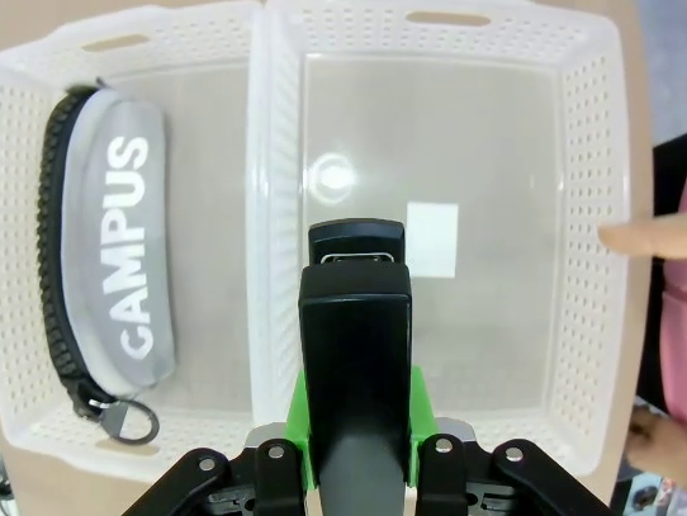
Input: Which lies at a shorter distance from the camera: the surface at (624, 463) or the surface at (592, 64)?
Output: surface at (592, 64)
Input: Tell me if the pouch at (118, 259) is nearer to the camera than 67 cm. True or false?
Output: True
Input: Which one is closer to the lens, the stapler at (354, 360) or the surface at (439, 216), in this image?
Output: stapler at (354, 360)
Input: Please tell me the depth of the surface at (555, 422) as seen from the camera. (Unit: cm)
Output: 29.4
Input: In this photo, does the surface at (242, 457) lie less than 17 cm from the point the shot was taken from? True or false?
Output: True
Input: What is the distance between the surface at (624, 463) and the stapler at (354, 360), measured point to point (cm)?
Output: 107.9
